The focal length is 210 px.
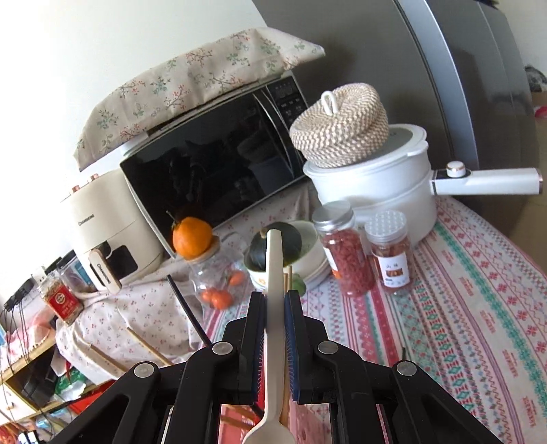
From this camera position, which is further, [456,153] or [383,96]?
[383,96]

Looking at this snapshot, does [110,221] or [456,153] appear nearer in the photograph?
[456,153]

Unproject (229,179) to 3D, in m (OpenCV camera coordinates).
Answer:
(-0.102, -0.113, 0.561)

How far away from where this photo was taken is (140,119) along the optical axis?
41.9 cm

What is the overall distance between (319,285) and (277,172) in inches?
11.49

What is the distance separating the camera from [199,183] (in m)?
0.54

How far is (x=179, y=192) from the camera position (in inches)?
20.53

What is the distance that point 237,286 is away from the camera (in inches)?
21.21

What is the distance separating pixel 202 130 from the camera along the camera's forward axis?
50.2cm

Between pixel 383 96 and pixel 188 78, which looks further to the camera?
pixel 383 96

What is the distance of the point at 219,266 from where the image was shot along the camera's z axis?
1.618 ft

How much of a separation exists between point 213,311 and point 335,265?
29.0 cm

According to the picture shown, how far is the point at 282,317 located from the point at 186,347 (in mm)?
622

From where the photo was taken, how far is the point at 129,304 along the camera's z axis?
0.54m

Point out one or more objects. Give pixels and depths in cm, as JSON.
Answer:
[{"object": "white plastic spoon", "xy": [274, 273], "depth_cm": 13.3}]

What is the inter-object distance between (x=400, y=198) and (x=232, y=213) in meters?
0.37

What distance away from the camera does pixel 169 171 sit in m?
0.50

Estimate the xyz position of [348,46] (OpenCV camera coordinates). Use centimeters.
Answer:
(19.5, -48.2, 51.6)
